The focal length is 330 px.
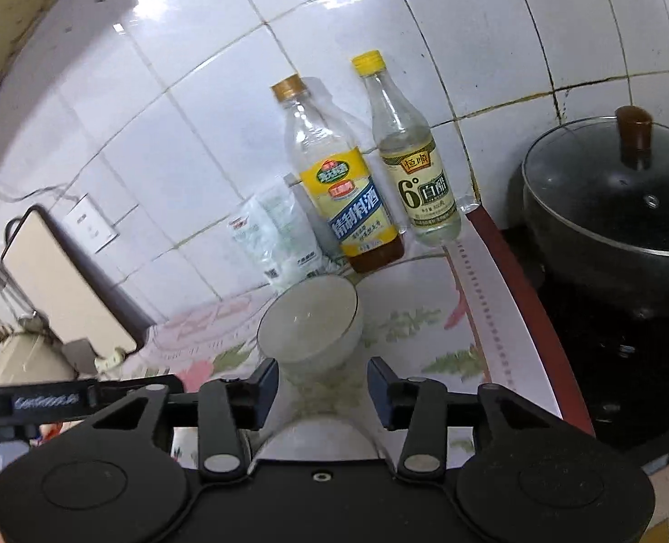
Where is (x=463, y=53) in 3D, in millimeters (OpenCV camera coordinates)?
(154, -260, 318)

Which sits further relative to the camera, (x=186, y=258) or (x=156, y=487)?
(x=186, y=258)

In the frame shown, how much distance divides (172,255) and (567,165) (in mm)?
577

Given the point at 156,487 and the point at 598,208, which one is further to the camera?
the point at 598,208

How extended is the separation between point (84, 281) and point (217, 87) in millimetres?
427

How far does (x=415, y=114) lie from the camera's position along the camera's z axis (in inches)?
13.13

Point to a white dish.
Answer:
(322, 438)

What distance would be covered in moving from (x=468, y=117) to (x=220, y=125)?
0.313m

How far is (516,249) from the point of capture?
16.04 inches

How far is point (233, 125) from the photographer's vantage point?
385 millimetres

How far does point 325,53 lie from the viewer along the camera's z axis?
0.330 m

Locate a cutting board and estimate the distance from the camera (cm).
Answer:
(67, 283), 50.7 cm

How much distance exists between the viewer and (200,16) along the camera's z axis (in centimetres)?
29.0

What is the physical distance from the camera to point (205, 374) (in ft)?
1.434

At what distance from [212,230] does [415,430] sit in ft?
1.555

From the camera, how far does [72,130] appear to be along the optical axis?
363 mm

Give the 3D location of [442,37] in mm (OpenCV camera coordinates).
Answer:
(127, -273, 309)

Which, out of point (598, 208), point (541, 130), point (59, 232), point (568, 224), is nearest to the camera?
point (568, 224)

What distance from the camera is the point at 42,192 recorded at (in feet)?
1.379

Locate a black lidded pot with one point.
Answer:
(613, 193)
